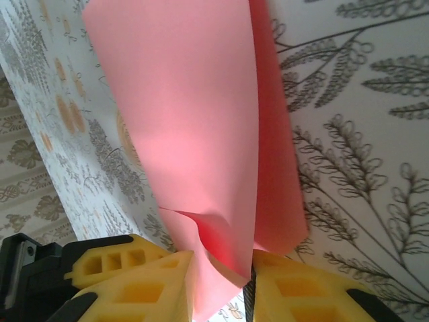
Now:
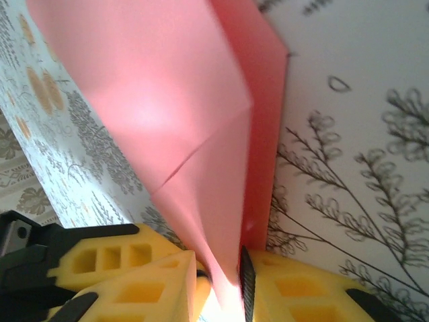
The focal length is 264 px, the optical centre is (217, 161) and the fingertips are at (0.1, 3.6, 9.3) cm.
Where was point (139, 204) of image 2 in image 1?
[142, 212]
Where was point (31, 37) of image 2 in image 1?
[63, 75]
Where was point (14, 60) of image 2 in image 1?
[46, 88]
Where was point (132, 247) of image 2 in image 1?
[129, 253]
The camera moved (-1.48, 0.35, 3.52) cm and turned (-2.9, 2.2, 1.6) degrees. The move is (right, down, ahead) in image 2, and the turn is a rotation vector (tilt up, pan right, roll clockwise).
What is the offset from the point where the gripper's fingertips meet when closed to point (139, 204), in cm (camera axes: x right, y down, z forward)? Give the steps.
Same point in image 1: (142, 212)
Lens distortion: small
Corrected for the turn = (142, 212) rotated by (2.9, -2.2, -1.6) degrees = (133, 201)
Disparity in x = 133 − 139 = -6 px, too small to triangulate
Depth ≈ 15.7 cm
Right of the camera = (x − centre x) × depth ÷ focal length = (139 − 217) × 15.7 ÷ 264 = -4.6 cm
Down from the camera = (y − centre y) × depth ÷ focal length = (204 − 161) × 15.7 ÷ 264 = 2.6 cm
Offset = (right, down, depth) − fingertips = (-4.6, 2.6, 15.7) − (0.1, 3.6, 9.3) = (-4.7, -1.0, 6.4) cm
Would the fingertips close on that exact spot? no
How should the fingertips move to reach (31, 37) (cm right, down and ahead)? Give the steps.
Same point in image 1: (63, 75)
Lens distortion: small
Corrected for the turn = (63, 75) rotated by (2.9, -2.2, -1.6) degrees = (43, 62)
Disparity in y = 62 − 37 = 25 px
Pixels from centre = 62 − 161 = -99 px
Depth = (focal length × move down − pixels from centre × move ahead) ÷ disparity = (264 × 0.35 − (-99) × 3.52) ÷ 25 = (92.4 − (-348.48)) ÷ 25 = 440.88 ÷ 25 = 17.6 cm
Right of the camera ≈ -12.6 cm
Down from the camera ≈ -8.4 cm
Offset = (right, down, depth) − fingertips = (-12.6, -8.4, 17.6) − (0.1, 3.6, 9.3) = (-12.7, -12.0, 8.3) cm
Would the fingertips close on that exact spot? no
